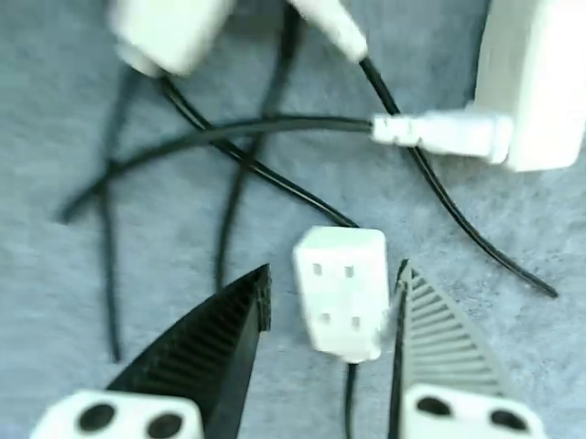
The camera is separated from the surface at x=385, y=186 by 7 in.
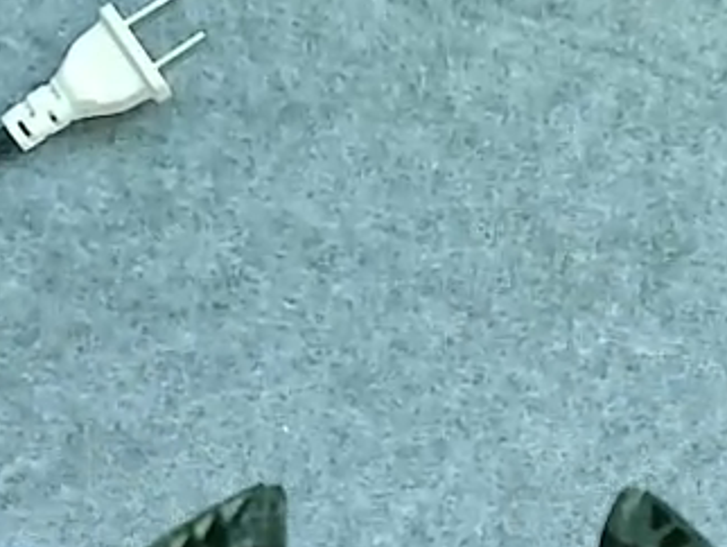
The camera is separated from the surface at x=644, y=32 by 12 in.
